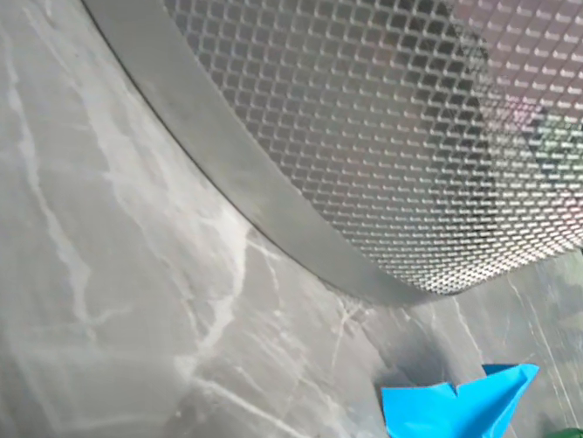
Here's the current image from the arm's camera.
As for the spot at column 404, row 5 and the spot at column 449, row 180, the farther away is the spot at column 449, row 180.
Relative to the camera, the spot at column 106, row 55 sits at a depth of 15.1 cm.
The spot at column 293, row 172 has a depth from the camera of 15.1 cm.
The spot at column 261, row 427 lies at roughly 13.7 cm from the camera.
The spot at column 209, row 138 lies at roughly 15.1 cm from the camera.
